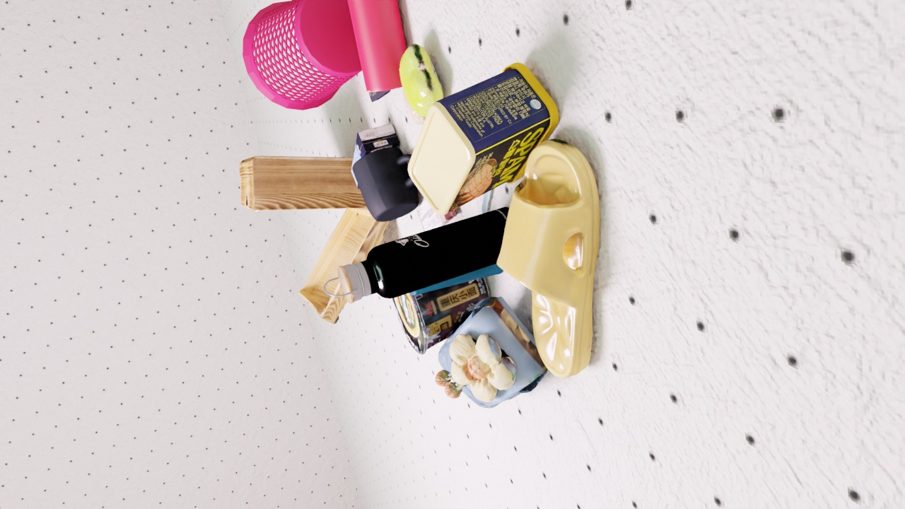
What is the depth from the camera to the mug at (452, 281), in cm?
81.8
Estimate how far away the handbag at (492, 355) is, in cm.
81.5
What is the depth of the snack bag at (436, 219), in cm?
97.1
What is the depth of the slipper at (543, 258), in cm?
64.9
